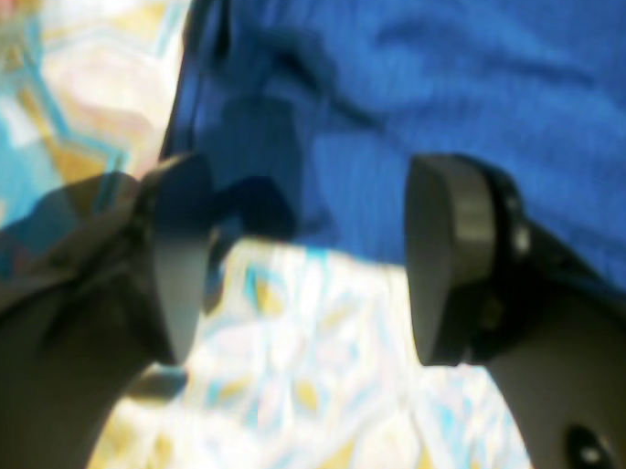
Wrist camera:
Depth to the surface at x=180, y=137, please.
160 millimetres.
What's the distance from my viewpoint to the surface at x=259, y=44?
169 millimetres.
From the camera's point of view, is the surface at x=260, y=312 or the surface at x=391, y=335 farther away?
The surface at x=391, y=335.
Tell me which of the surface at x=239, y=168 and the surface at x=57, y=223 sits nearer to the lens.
The surface at x=57, y=223.
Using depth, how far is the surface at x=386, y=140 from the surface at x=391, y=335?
80 millimetres.
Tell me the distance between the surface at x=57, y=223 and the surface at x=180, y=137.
45 millimetres.
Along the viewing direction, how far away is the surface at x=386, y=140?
195 millimetres.
